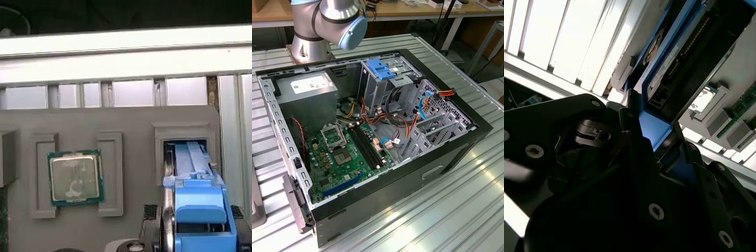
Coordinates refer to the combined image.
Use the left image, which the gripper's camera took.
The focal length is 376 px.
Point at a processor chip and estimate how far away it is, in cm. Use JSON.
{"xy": [73, 176], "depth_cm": 25.9}
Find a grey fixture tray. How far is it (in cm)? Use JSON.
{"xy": [129, 121], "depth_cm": 27.3}
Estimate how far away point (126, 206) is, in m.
0.270
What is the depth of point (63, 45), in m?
0.280
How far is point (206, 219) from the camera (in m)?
0.127
